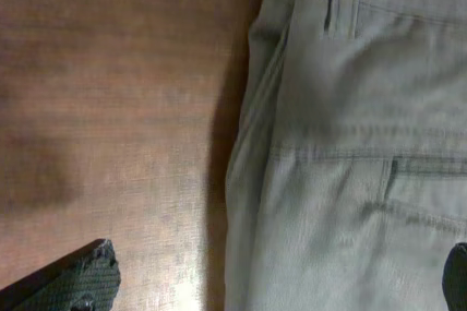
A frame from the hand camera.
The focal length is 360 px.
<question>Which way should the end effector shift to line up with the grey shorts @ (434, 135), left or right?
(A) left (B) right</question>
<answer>(B) right</answer>
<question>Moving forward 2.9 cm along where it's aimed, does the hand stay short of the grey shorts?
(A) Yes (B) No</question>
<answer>(A) Yes</answer>
